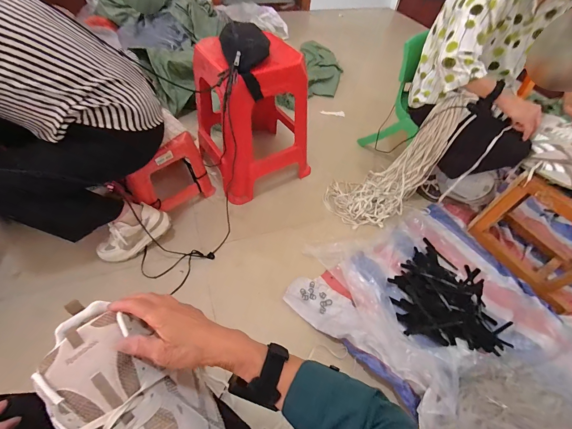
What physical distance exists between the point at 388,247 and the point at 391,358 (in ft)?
1.25

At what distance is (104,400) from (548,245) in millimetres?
1471

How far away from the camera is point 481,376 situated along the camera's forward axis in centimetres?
72.2

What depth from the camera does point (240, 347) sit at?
12.26 inches

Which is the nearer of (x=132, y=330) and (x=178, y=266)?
(x=132, y=330)

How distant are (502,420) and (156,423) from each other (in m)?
0.80

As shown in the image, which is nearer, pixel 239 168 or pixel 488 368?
pixel 488 368

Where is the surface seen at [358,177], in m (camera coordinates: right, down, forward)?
(0.361, -0.183, 1.356)

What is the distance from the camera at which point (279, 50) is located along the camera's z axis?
88.3 cm

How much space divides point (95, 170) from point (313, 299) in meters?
0.74

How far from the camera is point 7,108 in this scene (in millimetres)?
627

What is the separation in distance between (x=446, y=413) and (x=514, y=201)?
0.70 meters

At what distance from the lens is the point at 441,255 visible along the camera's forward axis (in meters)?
1.03

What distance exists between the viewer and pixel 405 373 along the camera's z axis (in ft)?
2.40

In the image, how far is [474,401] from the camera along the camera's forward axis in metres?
0.68

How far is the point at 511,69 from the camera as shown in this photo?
0.93 metres

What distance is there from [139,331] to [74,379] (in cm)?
7.2

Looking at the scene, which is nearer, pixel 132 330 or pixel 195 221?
pixel 132 330

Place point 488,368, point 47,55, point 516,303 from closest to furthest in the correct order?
point 47,55 → point 488,368 → point 516,303

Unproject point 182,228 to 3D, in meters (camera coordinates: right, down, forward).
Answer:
(-0.396, 0.052, 1.040)

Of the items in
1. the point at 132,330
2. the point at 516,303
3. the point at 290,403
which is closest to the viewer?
the point at 290,403

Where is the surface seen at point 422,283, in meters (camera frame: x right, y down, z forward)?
(0.472, 0.240, 0.948)

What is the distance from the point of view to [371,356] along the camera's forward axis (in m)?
0.76
